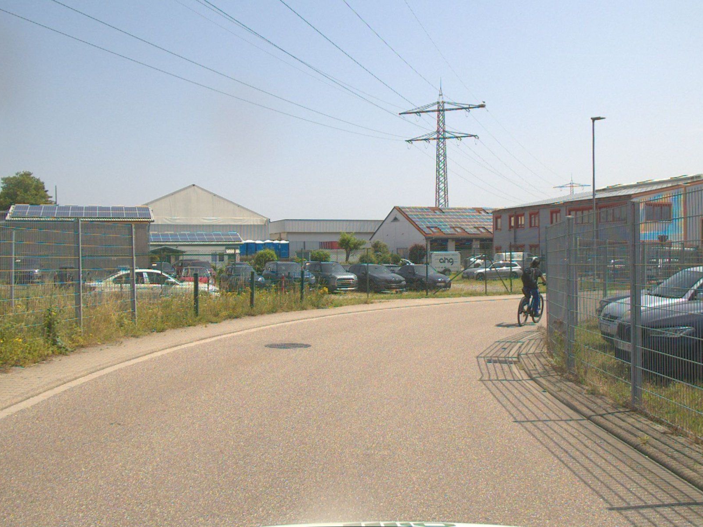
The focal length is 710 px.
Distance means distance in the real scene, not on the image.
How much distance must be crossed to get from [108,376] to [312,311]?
1099 centimetres

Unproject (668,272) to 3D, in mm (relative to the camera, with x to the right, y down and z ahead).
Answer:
(2977, 83, 6629)

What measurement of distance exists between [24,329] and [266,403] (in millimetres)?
4767

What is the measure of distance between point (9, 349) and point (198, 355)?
2.82 m

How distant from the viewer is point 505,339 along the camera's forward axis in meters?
14.5

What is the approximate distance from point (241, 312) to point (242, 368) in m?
7.91

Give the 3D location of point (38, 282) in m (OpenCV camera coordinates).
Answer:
(-4.80, 0.28, 10.97)

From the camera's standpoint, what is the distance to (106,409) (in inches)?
291

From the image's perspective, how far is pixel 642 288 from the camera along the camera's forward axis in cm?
726

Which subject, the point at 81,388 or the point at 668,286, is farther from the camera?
the point at 81,388

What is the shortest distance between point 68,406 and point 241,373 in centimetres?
271

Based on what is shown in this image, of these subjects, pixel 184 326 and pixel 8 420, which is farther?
pixel 184 326

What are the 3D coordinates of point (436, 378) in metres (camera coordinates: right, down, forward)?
(1.14, 1.46, 9.47)

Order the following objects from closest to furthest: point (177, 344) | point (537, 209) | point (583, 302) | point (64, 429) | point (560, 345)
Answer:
1. point (64, 429)
2. point (583, 302)
3. point (560, 345)
4. point (177, 344)
5. point (537, 209)

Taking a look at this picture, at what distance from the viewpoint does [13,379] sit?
8.84 metres

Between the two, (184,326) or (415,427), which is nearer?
(415,427)

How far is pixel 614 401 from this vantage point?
25.4 feet

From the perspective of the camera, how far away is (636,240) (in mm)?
7259

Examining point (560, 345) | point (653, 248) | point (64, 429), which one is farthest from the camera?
point (560, 345)

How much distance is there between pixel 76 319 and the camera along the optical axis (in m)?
12.3

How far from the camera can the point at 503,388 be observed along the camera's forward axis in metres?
8.94

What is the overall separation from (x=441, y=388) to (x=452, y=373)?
128 cm

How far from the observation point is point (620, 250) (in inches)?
307
